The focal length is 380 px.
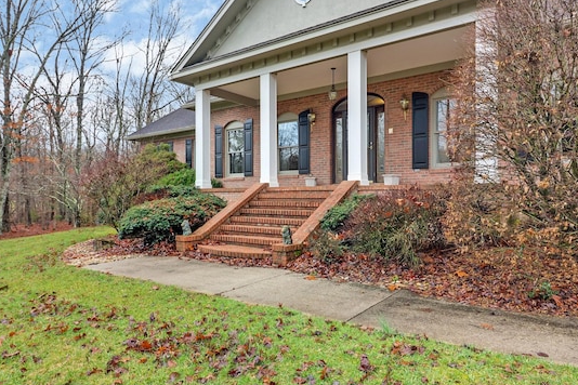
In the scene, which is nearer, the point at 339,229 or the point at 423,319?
the point at 423,319

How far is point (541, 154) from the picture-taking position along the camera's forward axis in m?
4.08

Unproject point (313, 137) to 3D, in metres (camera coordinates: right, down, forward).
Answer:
(0.79, -1.74, 12.19)

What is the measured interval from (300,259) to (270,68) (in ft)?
19.1

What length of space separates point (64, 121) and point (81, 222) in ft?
19.0

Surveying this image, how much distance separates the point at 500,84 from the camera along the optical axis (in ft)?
14.1

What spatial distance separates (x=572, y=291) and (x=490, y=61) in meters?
2.84

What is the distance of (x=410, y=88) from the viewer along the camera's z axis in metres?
10.3

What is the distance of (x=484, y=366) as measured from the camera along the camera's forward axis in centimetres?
263

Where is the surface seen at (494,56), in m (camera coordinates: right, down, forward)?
(2.45, -1.61, 4.51)

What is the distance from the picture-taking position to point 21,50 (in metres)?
17.0

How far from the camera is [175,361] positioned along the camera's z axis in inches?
116

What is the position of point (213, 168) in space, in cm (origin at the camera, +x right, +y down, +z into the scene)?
(-294, -95, 1500)

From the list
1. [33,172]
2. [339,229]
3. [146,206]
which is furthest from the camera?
[33,172]

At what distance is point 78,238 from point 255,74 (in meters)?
6.88

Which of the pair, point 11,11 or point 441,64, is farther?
point 11,11

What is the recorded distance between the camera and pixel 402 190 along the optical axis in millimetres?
6262

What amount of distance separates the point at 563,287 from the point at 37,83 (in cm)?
2057

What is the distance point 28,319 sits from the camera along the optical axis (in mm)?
4145

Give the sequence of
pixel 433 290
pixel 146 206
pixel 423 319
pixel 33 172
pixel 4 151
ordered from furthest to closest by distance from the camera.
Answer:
1. pixel 33 172
2. pixel 4 151
3. pixel 146 206
4. pixel 433 290
5. pixel 423 319

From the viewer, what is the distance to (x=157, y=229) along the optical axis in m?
8.25

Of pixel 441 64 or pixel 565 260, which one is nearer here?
pixel 565 260

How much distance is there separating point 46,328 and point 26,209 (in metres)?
21.7
